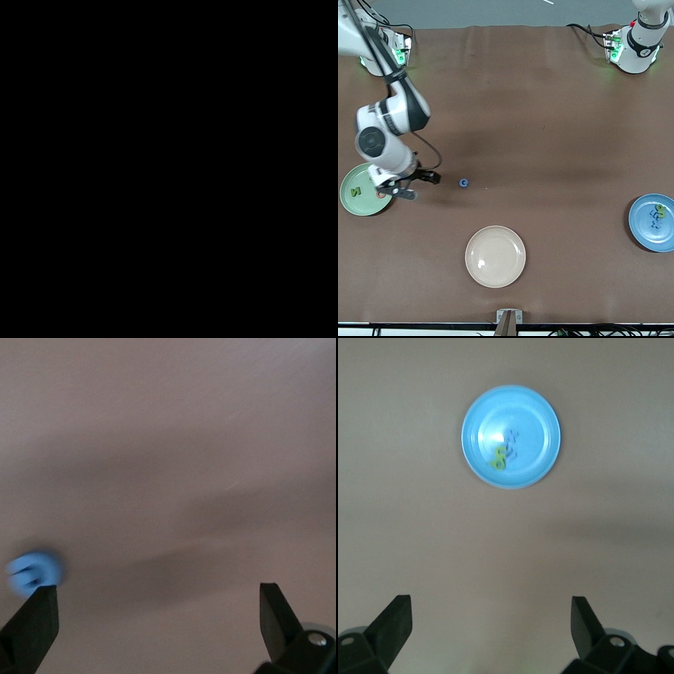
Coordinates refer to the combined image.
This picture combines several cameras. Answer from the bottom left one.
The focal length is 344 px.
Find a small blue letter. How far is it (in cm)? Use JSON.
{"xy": [33, 572], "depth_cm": 23.3}
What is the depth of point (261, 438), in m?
0.218
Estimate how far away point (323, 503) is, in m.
0.224
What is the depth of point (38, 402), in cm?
21.9
